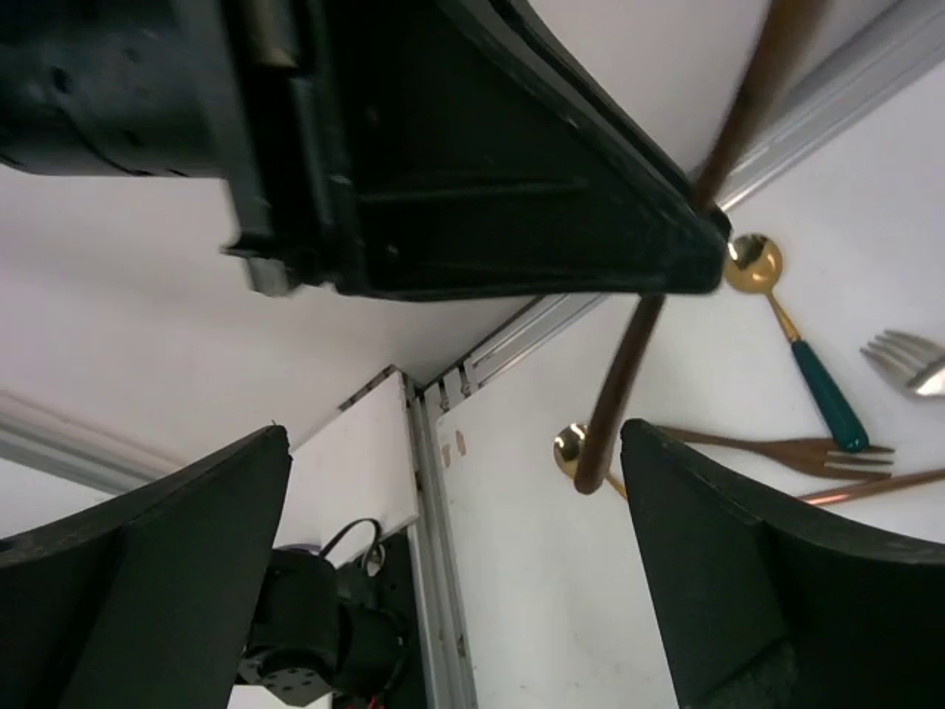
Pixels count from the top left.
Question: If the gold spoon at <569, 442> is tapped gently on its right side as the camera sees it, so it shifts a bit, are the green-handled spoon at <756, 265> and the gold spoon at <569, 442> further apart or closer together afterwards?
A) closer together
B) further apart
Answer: B

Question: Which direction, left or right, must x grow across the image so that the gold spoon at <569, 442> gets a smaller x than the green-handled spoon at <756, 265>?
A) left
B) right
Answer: B

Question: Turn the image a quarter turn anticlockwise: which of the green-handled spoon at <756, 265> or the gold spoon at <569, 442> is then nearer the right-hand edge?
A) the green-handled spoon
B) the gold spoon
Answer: B

